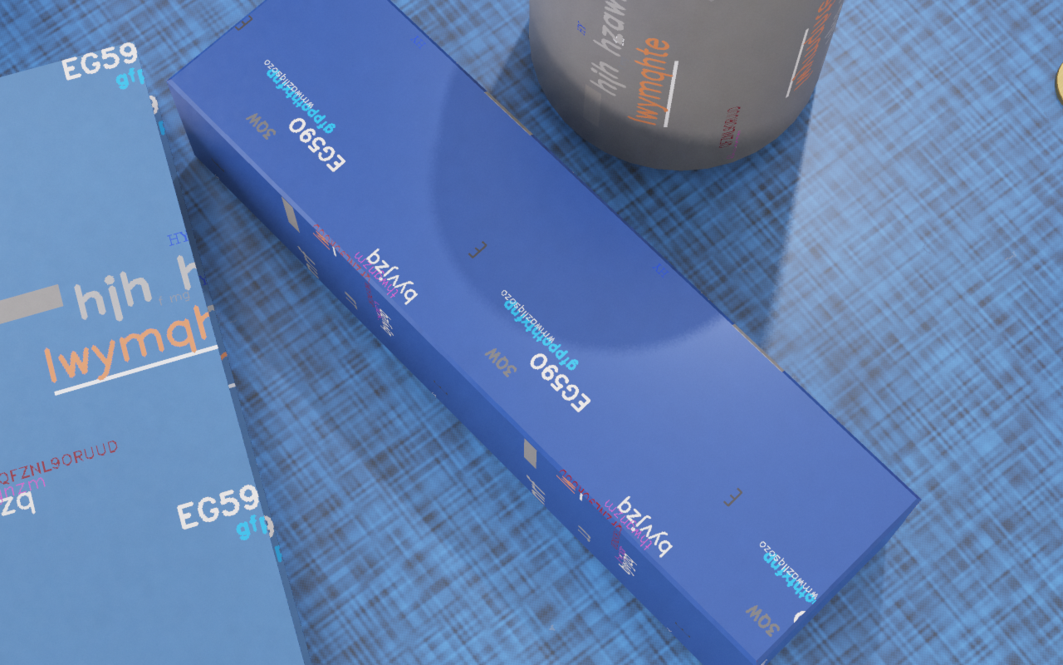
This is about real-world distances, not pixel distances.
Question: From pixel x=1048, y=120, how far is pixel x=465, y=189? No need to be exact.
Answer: I get 14 cm.

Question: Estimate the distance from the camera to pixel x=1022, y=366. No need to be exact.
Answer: About 42 cm from the camera.

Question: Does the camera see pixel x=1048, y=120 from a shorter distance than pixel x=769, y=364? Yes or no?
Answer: no

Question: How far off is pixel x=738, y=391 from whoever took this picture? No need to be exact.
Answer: That's 38 cm.

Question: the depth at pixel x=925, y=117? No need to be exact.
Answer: It's roughly 44 cm from the lens.

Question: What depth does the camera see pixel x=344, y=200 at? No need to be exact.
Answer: Pixel x=344, y=200 sits about 39 cm away.

